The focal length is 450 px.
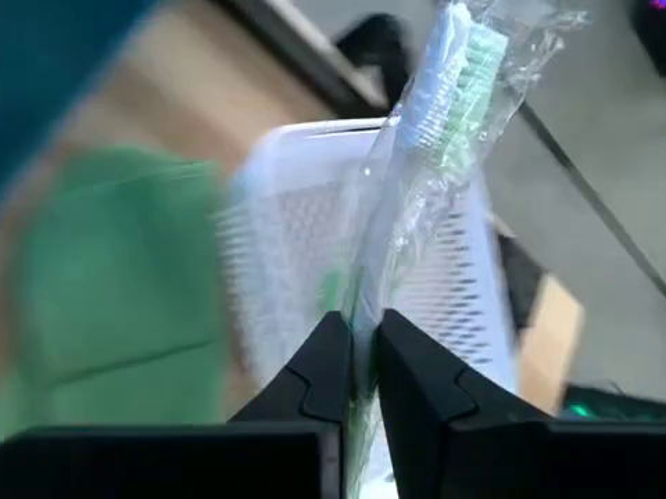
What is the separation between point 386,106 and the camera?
1.047 ft

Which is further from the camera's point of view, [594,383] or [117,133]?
[594,383]

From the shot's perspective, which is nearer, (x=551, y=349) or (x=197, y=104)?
(x=197, y=104)

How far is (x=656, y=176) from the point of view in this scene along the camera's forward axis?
2731mm

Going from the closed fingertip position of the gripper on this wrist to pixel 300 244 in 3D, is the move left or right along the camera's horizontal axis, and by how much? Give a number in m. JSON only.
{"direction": "left", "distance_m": 0.023}

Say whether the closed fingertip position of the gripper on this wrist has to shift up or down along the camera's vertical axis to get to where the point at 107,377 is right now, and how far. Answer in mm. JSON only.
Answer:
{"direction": "down", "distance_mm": 45}

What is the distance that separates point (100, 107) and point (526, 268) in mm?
356

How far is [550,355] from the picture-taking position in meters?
0.456

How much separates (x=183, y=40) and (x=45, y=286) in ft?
0.520

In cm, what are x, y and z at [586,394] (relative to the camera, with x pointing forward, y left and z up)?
(172.2, -96.4, -55.2)

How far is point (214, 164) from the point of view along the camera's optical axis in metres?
0.262

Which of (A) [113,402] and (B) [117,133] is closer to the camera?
(A) [113,402]

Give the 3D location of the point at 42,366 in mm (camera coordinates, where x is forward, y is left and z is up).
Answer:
(206, 136, -55)

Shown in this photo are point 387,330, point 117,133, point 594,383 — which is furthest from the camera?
point 594,383

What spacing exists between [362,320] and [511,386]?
221mm

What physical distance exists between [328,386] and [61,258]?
0.198 metres

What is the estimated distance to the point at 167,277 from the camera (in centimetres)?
23.8

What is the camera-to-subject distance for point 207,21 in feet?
0.892

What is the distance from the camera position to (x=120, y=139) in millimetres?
239

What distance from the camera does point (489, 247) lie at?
0.918ft

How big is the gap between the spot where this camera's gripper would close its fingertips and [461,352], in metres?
0.210

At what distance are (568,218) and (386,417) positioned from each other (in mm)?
2316

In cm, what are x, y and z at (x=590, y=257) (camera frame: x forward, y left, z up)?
(220.9, -125.4, -3.7)

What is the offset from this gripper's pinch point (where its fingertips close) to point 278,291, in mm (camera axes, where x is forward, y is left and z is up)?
(90, 32, 0)

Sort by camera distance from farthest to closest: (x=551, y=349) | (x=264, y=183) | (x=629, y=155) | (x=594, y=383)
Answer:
(x=629, y=155)
(x=594, y=383)
(x=551, y=349)
(x=264, y=183)

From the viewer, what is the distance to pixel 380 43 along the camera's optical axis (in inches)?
12.29

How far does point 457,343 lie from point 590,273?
7.307 ft
